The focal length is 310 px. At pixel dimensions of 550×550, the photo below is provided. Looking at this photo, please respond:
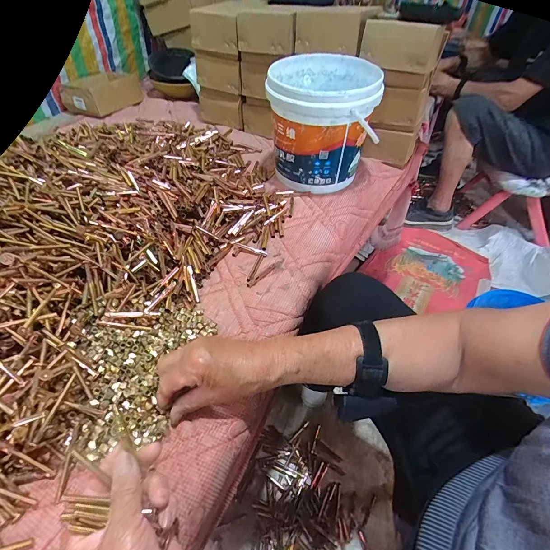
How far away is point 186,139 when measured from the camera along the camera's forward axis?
28.91 inches

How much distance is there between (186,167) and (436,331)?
0.545 metres

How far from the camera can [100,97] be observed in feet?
2.739

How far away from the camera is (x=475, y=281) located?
117.0 centimetres

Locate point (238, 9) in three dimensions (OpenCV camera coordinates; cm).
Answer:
(-7.6, -54.4, 64.0)

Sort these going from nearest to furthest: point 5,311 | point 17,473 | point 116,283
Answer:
point 17,473 < point 5,311 < point 116,283

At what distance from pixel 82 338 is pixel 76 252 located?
0.369 ft

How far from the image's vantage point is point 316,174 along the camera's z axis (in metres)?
0.613

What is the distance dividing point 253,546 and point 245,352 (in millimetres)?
545

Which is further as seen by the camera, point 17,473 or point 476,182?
point 476,182

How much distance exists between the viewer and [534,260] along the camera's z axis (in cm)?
122.4

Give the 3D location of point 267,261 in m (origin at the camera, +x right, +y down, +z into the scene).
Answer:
(-0.012, -0.023, 0.519)

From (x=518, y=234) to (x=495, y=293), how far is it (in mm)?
757

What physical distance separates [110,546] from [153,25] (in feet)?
4.203

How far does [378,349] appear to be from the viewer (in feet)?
1.166

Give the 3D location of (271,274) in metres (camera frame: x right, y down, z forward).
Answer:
(-0.005, -0.001, 0.496)

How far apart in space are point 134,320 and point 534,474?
0.439 m

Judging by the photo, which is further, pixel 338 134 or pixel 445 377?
pixel 338 134

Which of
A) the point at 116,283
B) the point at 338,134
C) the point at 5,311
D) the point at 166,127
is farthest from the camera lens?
the point at 166,127

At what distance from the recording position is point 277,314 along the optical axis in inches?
17.42

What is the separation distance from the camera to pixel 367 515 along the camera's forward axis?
0.680m

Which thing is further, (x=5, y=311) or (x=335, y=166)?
(x=335, y=166)

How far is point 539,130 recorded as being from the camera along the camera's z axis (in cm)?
107.6
